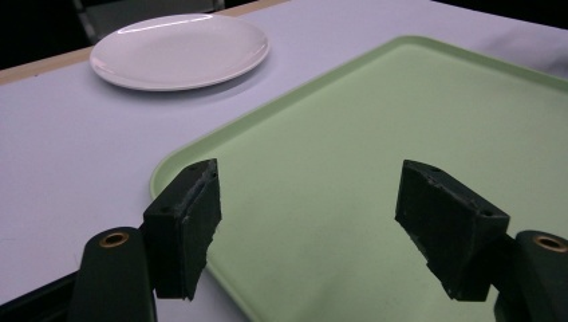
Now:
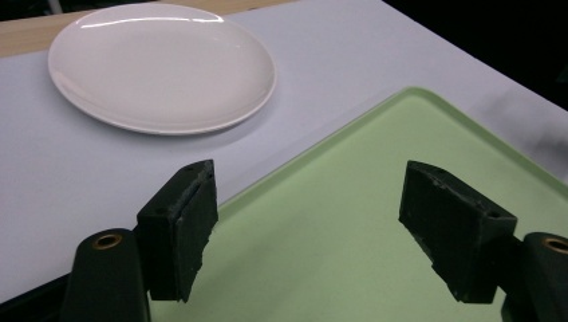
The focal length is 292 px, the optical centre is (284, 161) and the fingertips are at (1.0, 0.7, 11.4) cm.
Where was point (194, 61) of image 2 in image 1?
[201, 47]
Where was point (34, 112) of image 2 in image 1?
[81, 92]
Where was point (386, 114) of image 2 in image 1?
[379, 60]
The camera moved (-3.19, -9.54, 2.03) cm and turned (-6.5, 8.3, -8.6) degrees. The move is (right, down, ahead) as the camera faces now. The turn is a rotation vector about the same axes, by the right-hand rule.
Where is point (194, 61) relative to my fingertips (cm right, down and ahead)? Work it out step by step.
Match in image 1: (201, 47)
Lens distortion: small
Without the rotation = (201, 47) rotated by (6.5, -8.3, 8.6) degrees = (170, -16)
Shift in y = -16 - 61 = -77 px
Pixels from centre = -16 - 161 = -177 px
Depth = (focal length * move down - pixels from centre * move ahead) / shift = (292 * (-9.54) - (-177) * 2.03) / (-77) = (-2785.68 - (-359.31)) / (-77) = -2426.37 / (-77) = 31.5 cm
Right of the camera = (x - centre x) * depth / focal length = (194 - 284) * 31.5 / 292 = -9.7 cm
Down from the camera = (y - centre y) * depth / focal length = (61 - 161) * 31.5 / 292 = -10.8 cm
From the fingertips = (right, down, depth) - fingertips = (-9.7, -10.8, 31.5) - (1.0, 0.7, 11.4) = (-10.7, -11.5, 20.1) cm
Would the fingertips close on that exact spot? no
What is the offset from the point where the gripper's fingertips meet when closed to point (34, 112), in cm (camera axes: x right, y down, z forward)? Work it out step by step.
Match in image 1: (81, 92)
Lens distortion: small
Without the rotation = (81, 92) rotated by (6.5, -8.3, 8.6) degrees = (18, 6)
Shift in y = 6 - 112 = -106 px
Pixels from centre = 6 - 161 = -155 px
Depth = (focal length * move down - pixels from centre * move ahead) / shift = (292 * (-9.54) - (-155) * 2.03) / (-106) = (-2785.68 - (-314.65)) / (-106) = -2471.03 / (-106) = 23.3 cm
Right of the camera ≈ -20.2 cm
Down from the camera ≈ -4.0 cm
From the fingertips = (right, down, depth) - fingertips = (-20.2, -4.0, 23.3) - (1.0, 0.7, 11.4) = (-21.2, -4.7, 11.9) cm
Would the fingertips close on that exact spot? no
